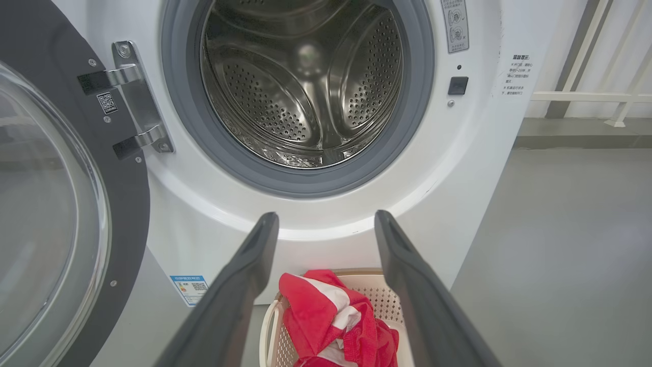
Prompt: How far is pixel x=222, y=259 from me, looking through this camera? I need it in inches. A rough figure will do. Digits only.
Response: 19

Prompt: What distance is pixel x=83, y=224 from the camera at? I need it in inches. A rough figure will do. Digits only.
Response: 9

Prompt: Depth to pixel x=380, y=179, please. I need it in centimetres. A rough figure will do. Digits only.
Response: 41

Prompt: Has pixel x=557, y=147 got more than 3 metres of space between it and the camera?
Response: no

